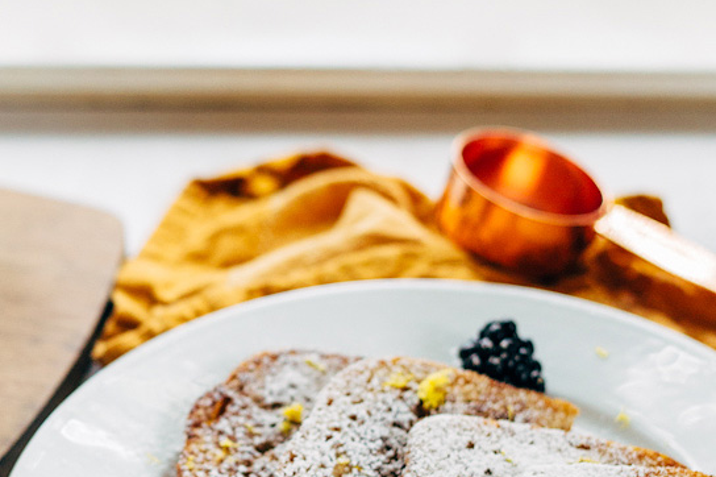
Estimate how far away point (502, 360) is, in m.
0.854
